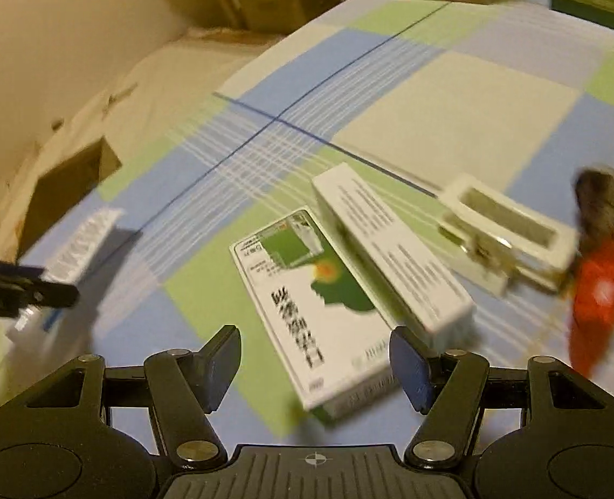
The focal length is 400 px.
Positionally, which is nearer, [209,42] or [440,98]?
[440,98]

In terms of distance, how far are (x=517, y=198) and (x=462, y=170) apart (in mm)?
46

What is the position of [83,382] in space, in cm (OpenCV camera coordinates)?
(-4.8, 2.9, 7.4)

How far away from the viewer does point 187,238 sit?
11.92 inches

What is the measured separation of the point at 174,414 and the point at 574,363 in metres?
0.186

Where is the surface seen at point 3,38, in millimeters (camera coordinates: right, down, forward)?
(-1219, -829, 1100)

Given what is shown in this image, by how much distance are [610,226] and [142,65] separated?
1679 mm

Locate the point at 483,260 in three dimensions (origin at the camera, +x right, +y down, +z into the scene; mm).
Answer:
(96, 6, 205)

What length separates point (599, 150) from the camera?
0.233 m

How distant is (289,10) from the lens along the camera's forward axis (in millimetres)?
1035

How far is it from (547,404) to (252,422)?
169 millimetres

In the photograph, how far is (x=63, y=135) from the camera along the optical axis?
4.287 feet

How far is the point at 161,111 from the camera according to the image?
1083mm

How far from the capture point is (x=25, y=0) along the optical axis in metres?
1.070

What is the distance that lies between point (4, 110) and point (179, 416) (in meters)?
1.828

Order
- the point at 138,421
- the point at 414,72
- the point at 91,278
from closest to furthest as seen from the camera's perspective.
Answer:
the point at 138,421
the point at 91,278
the point at 414,72

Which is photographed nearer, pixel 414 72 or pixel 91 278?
pixel 91 278

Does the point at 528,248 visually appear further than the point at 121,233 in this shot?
No

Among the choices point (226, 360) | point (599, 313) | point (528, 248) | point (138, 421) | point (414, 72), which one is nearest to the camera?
point (226, 360)

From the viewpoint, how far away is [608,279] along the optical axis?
0.150m

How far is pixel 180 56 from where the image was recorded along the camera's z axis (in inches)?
51.64

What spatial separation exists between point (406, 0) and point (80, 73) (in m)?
1.471

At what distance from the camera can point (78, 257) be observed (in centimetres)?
28.0
